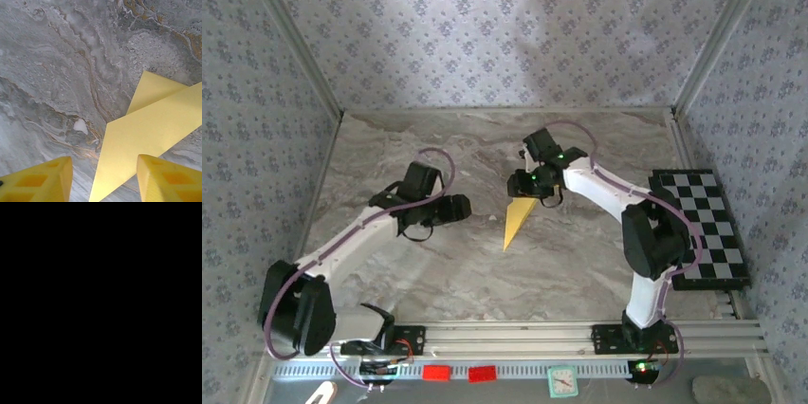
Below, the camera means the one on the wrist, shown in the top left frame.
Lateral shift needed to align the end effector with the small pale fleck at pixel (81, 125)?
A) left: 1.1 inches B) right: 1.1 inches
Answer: A
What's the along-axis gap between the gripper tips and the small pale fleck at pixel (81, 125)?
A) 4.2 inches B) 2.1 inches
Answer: A
